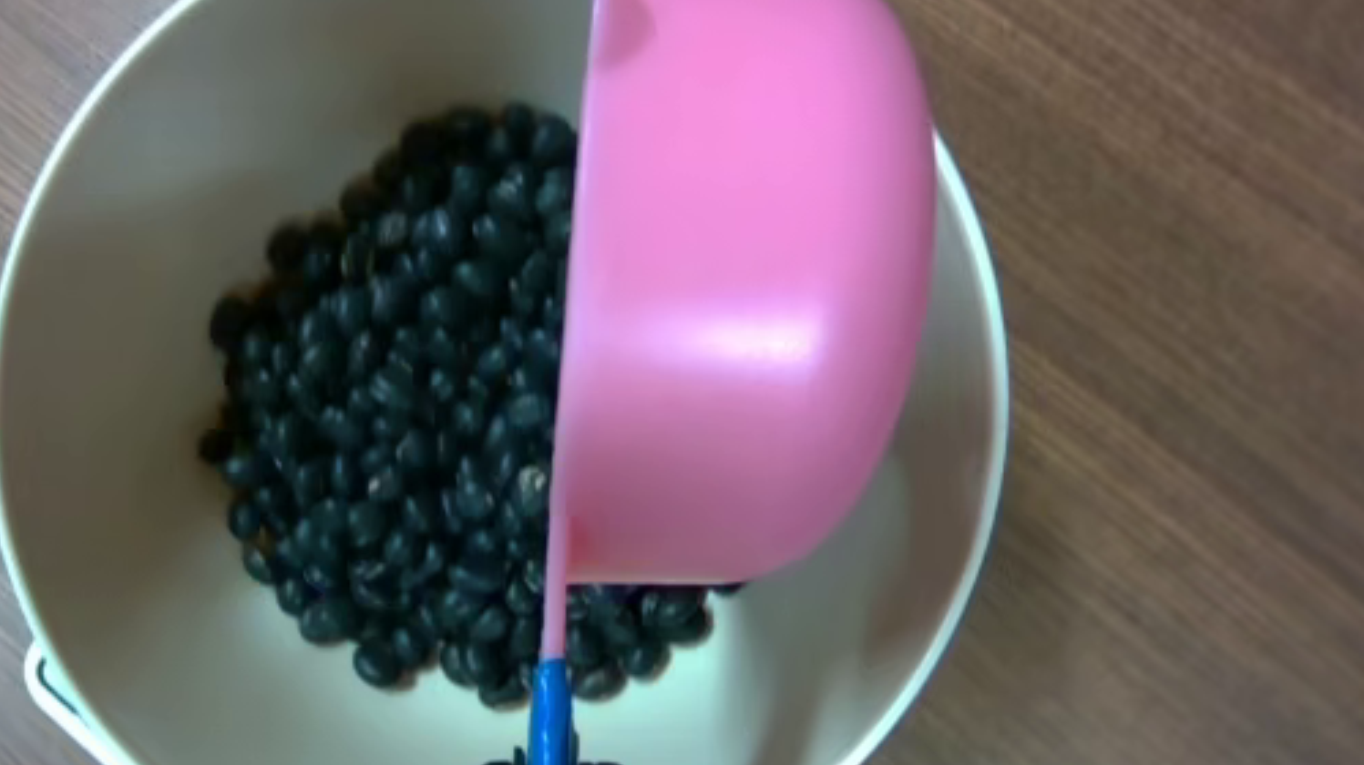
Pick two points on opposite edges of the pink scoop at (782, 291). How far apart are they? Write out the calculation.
True span ≈ 3.7 cm
Endpoints: (569, 275), (926, 302)
Span in the image = sqrt((926 - 569)^2 + (302 - 275)^2) = 358 px
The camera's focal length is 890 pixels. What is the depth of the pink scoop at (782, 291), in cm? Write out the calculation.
Distance from the camera = focal length * true span / span in the image = 890 * 3.7 / 358 = 9.2 cm
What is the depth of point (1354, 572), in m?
0.219
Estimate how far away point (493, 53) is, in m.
0.177
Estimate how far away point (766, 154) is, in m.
0.089
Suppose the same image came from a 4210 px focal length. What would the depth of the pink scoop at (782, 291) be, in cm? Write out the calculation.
Distance from the camera = focal length * true span / span in the image = 4210 * 3.7 / 358 = 43.5 cm
